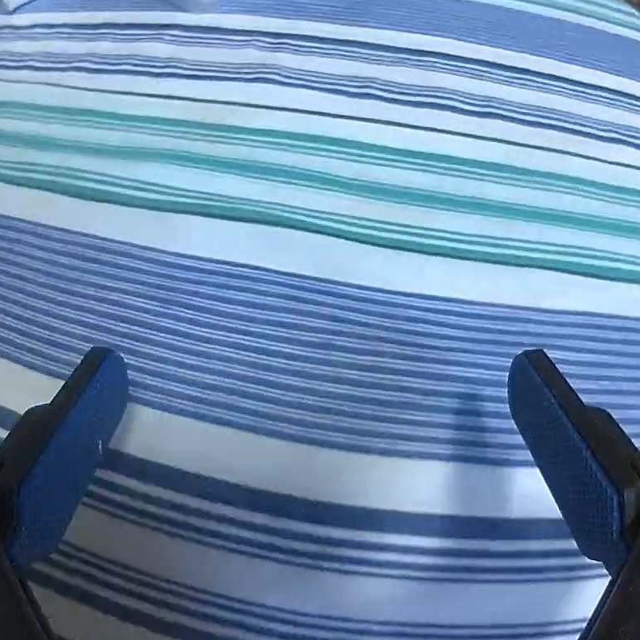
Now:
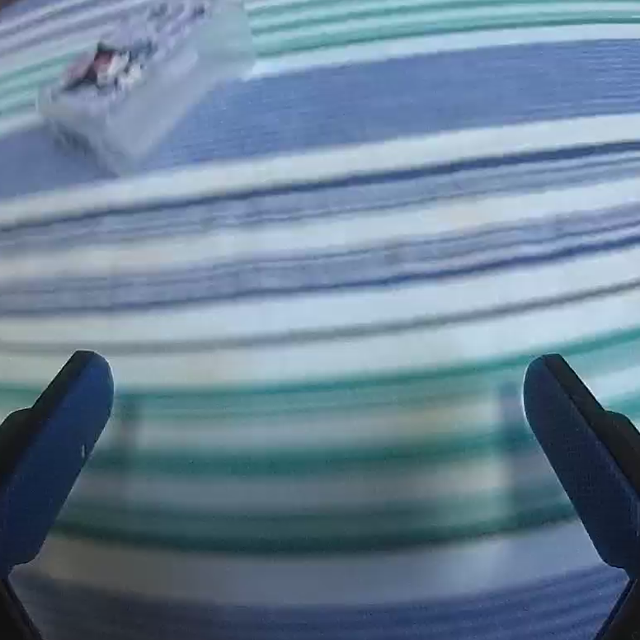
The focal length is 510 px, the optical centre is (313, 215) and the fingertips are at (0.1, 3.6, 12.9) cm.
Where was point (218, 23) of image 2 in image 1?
out of view
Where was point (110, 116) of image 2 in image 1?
out of view
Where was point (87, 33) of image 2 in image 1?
out of view
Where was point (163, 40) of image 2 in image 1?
out of view
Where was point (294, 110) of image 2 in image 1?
[325, 1]
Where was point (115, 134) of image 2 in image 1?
out of view
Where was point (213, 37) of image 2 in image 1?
out of view
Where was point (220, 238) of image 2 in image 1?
[251, 52]
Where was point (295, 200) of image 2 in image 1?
[310, 42]
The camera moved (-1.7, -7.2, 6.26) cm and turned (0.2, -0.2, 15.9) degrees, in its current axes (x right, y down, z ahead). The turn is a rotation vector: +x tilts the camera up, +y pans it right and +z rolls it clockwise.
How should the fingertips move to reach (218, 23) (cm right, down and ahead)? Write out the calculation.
In image 1: out of view, so can't triangulate
Depth by eye ≈ 19.8 cm
Right of the camera ≈ -3.9 cm
Down from the camera ≈ -7.9 cm
Offset = (right, down, depth) − fingertips = (-3.9, -7.9, 19.8) − (0.1, 3.6, 12.9) = (-4.0, -11.5, 6.9) cm
Between the fingers? no
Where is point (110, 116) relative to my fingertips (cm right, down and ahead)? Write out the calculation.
In image 1: out of view, so can't triangulate
Depth by eye ≈ 17.1 cm
Right of the camera ≈ -7.3 cm
Down from the camera ≈ -3.5 cm
Offset = (right, down, depth) − fingertips = (-7.3, -3.5, 17.1) − (0.1, 3.6, 12.9) = (-7.4, -7.1, 4.2) cm
Between the fingers? no
